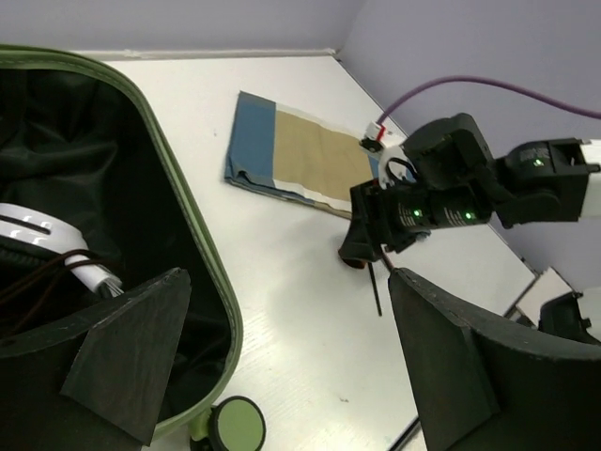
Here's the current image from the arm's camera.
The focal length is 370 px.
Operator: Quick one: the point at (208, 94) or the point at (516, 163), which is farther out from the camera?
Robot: The point at (208, 94)
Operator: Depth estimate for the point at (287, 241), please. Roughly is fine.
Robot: 21 in
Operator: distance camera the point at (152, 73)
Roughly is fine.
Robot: 25 in
